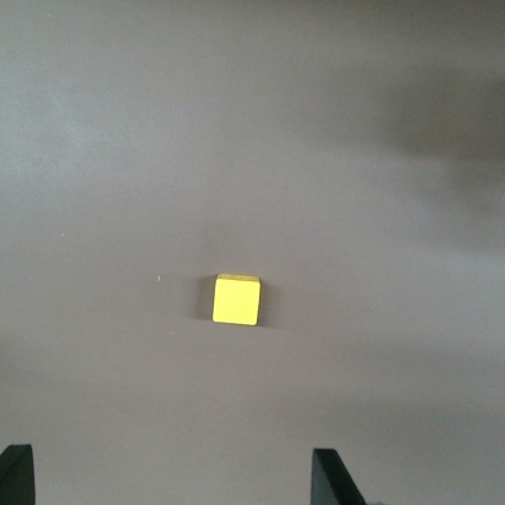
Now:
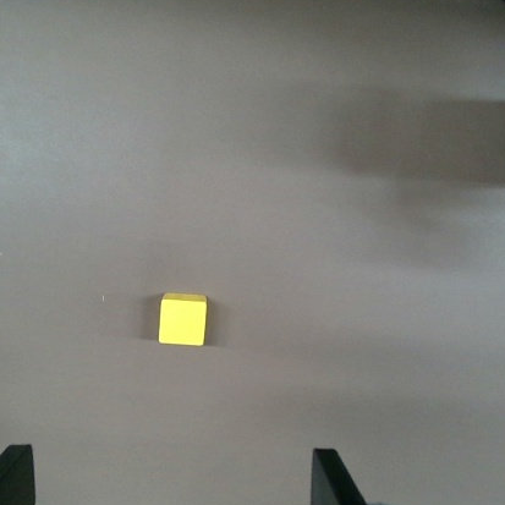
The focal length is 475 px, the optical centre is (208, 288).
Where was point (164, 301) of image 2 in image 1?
[218, 281]
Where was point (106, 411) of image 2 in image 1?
[160, 388]
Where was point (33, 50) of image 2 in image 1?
[97, 39]
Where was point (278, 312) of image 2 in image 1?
[330, 295]
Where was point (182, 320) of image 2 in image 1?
[236, 300]
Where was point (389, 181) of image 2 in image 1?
[448, 163]
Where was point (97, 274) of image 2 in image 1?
[153, 255]
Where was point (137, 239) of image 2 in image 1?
[193, 221]
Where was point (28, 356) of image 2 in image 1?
[87, 333]
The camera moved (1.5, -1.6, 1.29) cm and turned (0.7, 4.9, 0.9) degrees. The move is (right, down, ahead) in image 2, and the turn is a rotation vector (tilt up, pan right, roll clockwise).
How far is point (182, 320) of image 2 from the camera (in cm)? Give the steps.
Same point in image 1: (236, 300)
Lens distortion: small
Without the rotation = (236, 300) rotated by (-0.7, -4.9, -0.9) degrees = (196, 306)
Shift in x = 196 - 182 = 14 px
Pixels from centre = 196 - 208 = -12 px
Depth = (focal length * move right - pixels from centre * move ahead) / shift = (475 * 1.5 - (-12) * 1.29) / 14 = (712.5 - (-15.48)) / 14 = 727.98 / 14 = 52.0 cm
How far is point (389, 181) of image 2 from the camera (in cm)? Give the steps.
Same point in image 1: (448, 163)
Lens distortion: small
Without the rotation = (448, 163) rotated by (-0.7, -4.9, -0.9) degrees = (397, 170)
Shift in y = 170 - 181 = -11 px
Pixels from centre = 170 - 288 = -118 px
Depth = (focal length * move down - pixels from centre * move ahead) / shift = (475 * (-1.6) - (-118) * 1.29) / (-11) = (-760 - (-152.22)) / (-11) = -607.78 / (-11) = 55.3 cm
